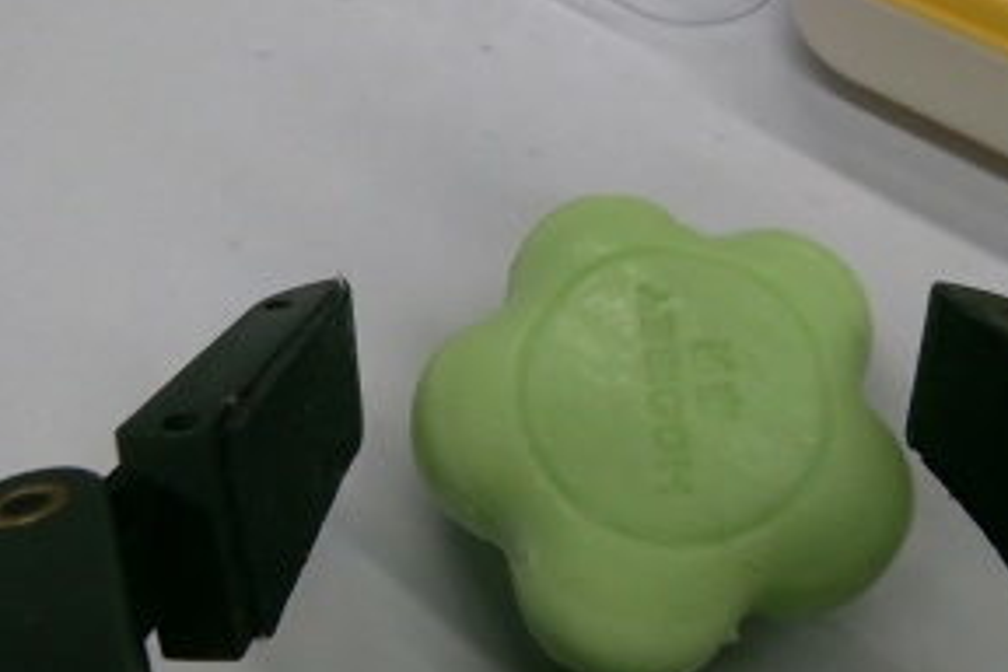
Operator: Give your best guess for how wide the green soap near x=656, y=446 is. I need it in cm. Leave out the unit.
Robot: 5.9
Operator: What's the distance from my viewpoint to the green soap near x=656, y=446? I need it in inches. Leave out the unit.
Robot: 3.6
